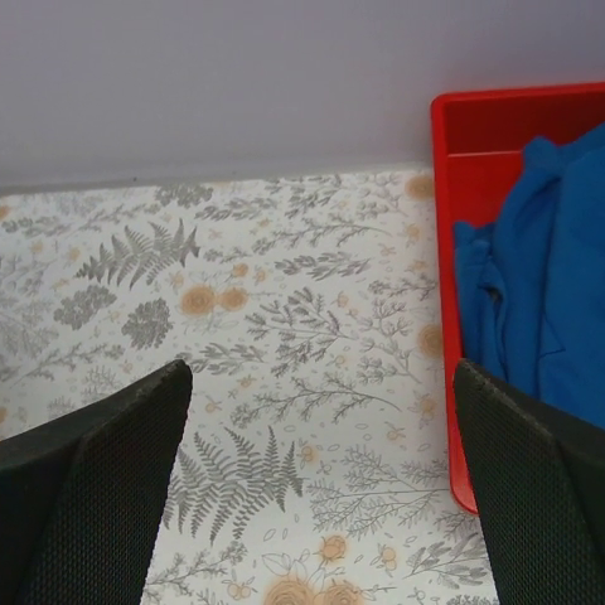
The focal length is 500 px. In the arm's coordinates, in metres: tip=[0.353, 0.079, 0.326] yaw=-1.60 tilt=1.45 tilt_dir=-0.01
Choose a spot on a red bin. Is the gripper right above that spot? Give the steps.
Red bin: at (444, 189)
Going straight down, the gripper lands at: (382, 534)
Error right in the image ~ 0.082 m
Error up in the image ~ 0.292 m
Image right, in the arm's axes = (cos(yaw), sin(yaw)) = (cos(-1.60), sin(-1.60)) = (-0.029, -1.000)
Image up, in the arm's axes = (-sin(yaw), cos(yaw)) = (1.000, -0.029)
Move = error right * image right + error up * image up = 0.082 * (-0.029, -1.000) + 0.292 * (1.000, -0.029) = (0.290, -0.090) m
New position = tip + move = (0.353, 0.079) + (0.290, -0.090) = (0.643, -0.011) m
Distance to move = sqrt(0.290**2 + (-0.090)**2) = 0.304 m
Lined up (within 0.02 m)? 0.304 >= 0.02, so no
